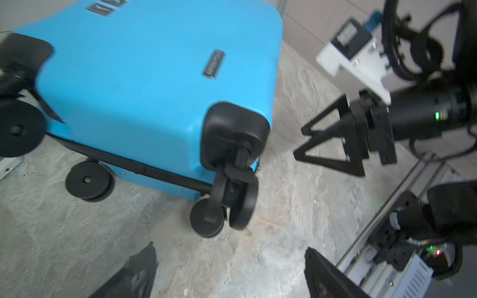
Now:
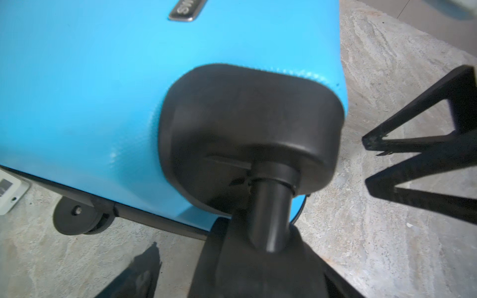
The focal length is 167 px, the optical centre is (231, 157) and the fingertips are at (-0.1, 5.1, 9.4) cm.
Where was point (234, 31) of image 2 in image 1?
[234, 89]
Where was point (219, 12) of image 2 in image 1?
[228, 78]
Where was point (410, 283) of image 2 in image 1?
[311, 232]
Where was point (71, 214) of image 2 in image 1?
[82, 182]
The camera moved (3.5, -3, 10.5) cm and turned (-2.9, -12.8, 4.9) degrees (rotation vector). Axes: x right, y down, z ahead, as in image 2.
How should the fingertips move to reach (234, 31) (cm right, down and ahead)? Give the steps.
Match in image 1: (234, 89)
Lens distortion: small
With the camera's turn undone = (234, 89) rotated by (2.9, 12.8, -4.9) degrees = (266, 75)
Parallax in y = 75 - 31 = 44 px
Pixels from centre = 75 - 157 = -82 px
Depth = (focal length * move down - pixels from centre * move ahead) / parallax = (167 * (-3) - (-82) * 10.5) / 44 = (-501 - (-861)) / 44 = 360 / 44 = 8.2 cm
Right of the camera: about 0.2 cm
Down from the camera: about -5.8 cm
From the fingertips = (right, down, depth) - fingertips = (0.2, -5.8, 8.2) - (-0.1, 5.1, 9.4) = (0.3, -10.9, -1.2) cm
Between the fingers? no
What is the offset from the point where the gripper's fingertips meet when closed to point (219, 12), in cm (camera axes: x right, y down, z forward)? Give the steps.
Match in image 1: (228, 78)
Lens distortion: small
With the camera's turn undone = (228, 78) rotated by (2.9, 12.8, -4.9) degrees = (259, 65)
Parallax in y = 65 - 12 = 53 px
Pixels from centre = 65 - 157 = -92 px
Depth = (focal length * move down - pixels from centre * move ahead) / parallax = (167 * (-3) - (-92) * 10.5) / 53 = (-501 - (-966)) / 53 = 465 / 53 = 8.8 cm
Right of the camera: about -0.6 cm
Down from the camera: about -7.2 cm
From the fingertips = (right, down, depth) - fingertips = (-0.6, -7.2, 8.8) - (-0.1, 5.1, 9.4) = (-0.5, -12.3, -0.6) cm
Between the fingers? no
